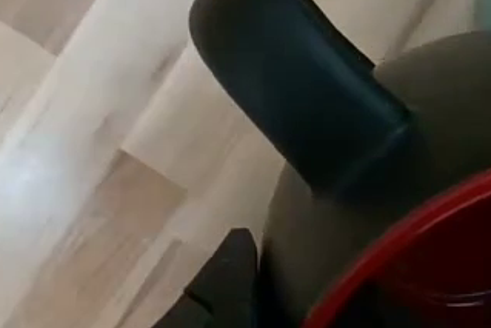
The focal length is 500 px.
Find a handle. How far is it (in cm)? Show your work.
Pixel: (293, 71)
Opposite edges: (245, 113), (337, 31)
Size in pixels = √((337 − 245)² + (113 − 31)²) = 123 px
Physical size ≈ 2.0 cm
Distance = focal length × physical size / size in pixels = 500 × 2.0 / 123 = 8.1 cm
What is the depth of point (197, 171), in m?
0.236
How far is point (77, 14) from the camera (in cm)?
22.0
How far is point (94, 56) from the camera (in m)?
0.223
